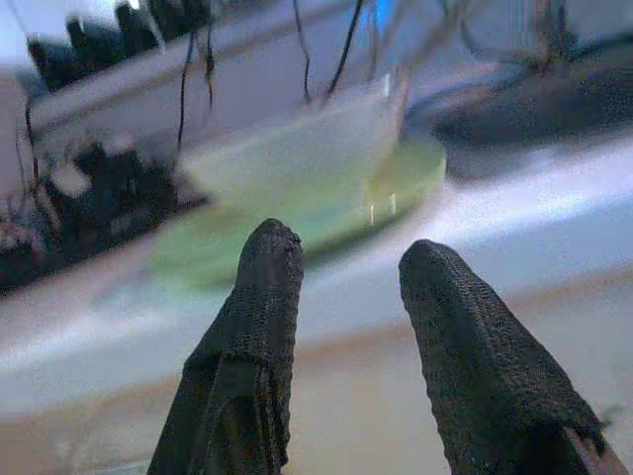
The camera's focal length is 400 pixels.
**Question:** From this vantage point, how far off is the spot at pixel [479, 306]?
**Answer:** 6.9 centimeters

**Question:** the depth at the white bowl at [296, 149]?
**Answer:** 20.5 centimeters

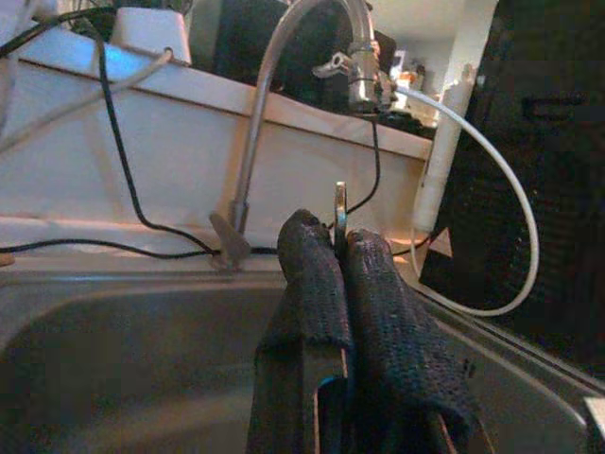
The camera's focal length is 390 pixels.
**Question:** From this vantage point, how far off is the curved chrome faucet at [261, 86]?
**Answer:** 44.7 centimeters

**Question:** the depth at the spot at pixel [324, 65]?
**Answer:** 33.8 centimeters

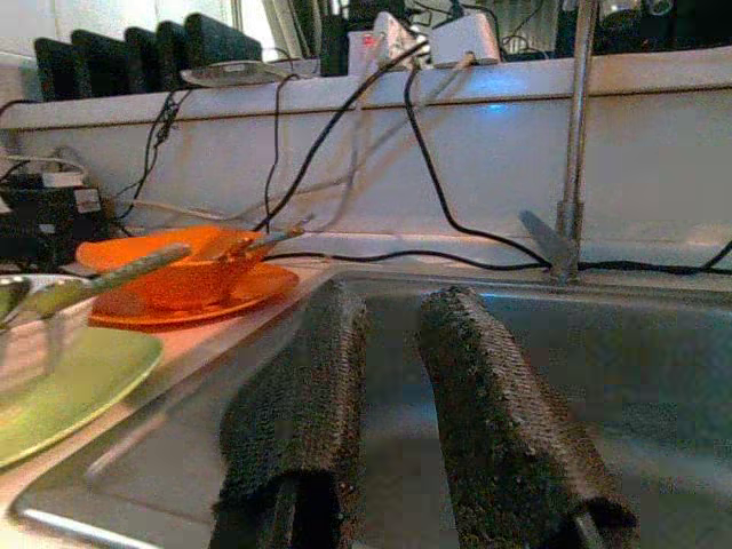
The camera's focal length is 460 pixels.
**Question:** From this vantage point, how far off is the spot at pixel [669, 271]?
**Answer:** 50.0 centimeters

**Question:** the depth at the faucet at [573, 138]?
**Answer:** 45.9 centimeters

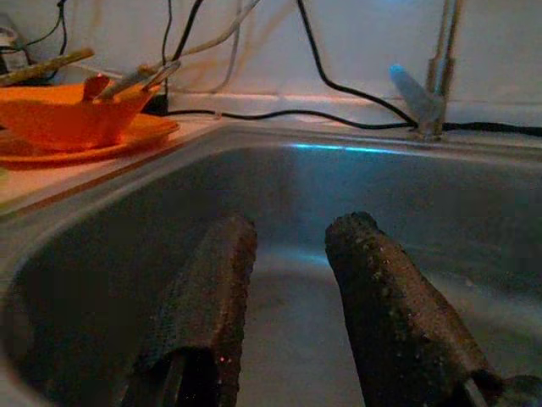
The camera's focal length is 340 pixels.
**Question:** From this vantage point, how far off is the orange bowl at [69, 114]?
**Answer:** 31.8 centimeters

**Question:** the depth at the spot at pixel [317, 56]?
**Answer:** 41.8 centimeters

